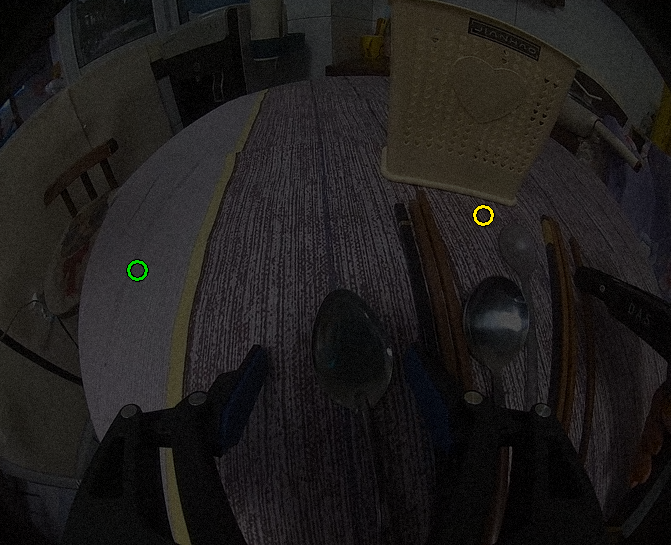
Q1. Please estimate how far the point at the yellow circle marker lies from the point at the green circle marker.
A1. 27.4 centimetres.

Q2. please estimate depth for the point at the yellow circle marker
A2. 17.8 centimetres.

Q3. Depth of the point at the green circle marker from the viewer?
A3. 15.3 centimetres.

